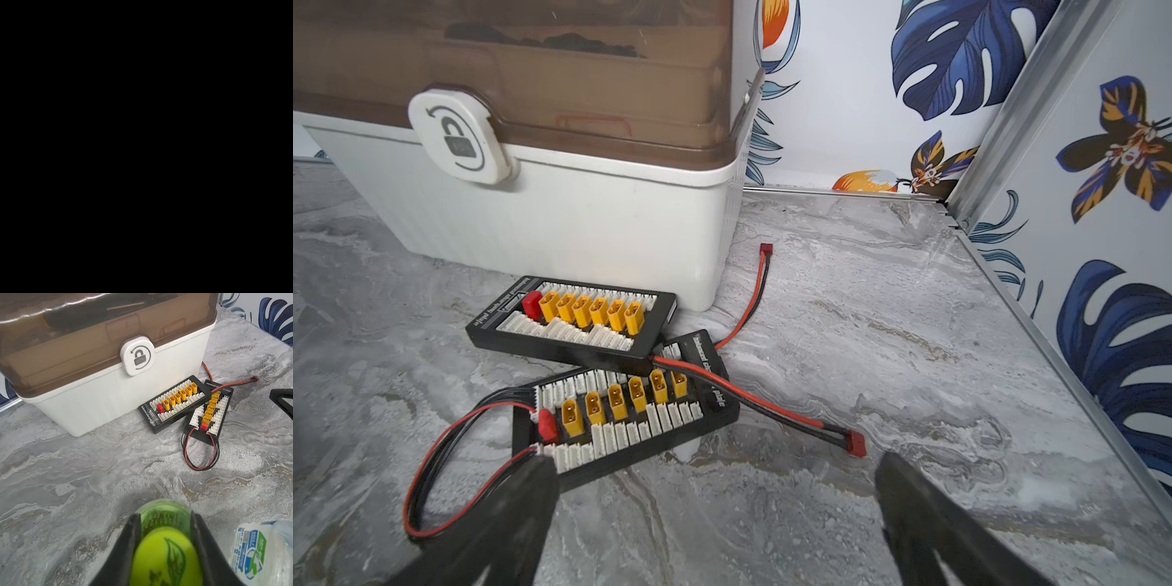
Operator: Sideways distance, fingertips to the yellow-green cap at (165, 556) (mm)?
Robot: left: 1
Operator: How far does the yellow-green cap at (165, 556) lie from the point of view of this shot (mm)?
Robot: 66
